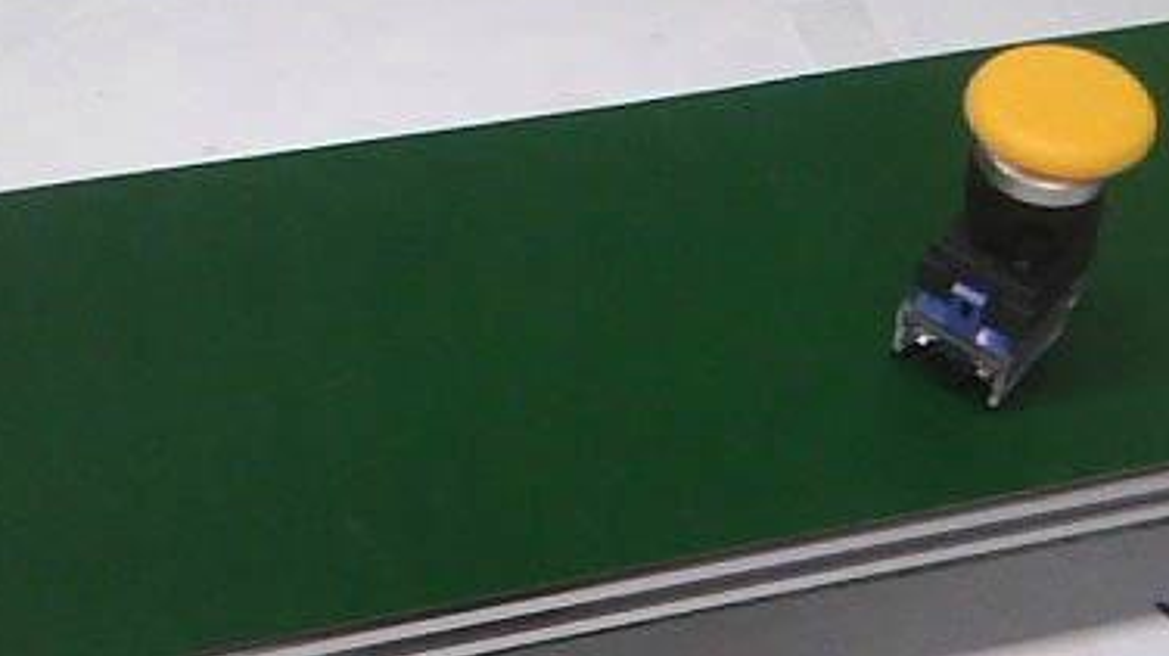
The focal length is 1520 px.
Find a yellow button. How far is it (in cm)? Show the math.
Pixel: (1055, 110)
Edge pixels: (965, 113), (1155, 113)
Size in the image = 1155 - 965 = 190 px
Physical size ≈ 3.7 cm
Distance from the camera = focal length · physical size / size in the image = 1520 · 3.7 / 190 = 29.6 cm
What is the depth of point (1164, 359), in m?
0.37
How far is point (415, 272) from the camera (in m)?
0.38
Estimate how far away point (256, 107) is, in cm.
51.9
